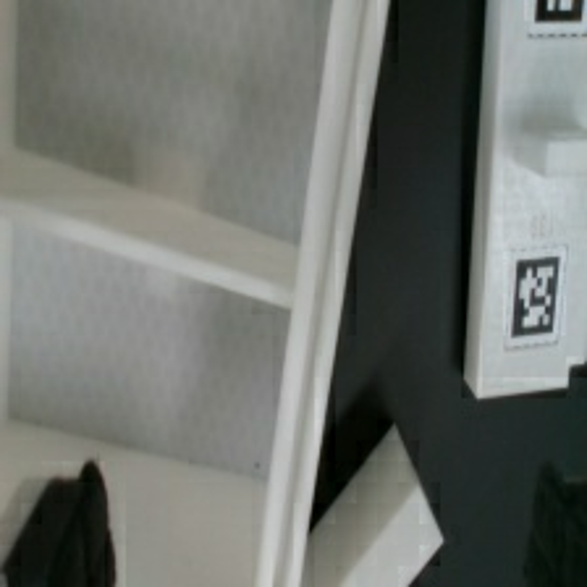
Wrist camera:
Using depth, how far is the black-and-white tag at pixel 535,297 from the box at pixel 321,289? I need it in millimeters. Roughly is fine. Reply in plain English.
That's roughly 111 mm.
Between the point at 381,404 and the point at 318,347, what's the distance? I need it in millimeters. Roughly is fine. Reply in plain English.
They're about 77 mm apart.
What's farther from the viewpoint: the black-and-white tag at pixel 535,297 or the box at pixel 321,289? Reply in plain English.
The black-and-white tag is further away.
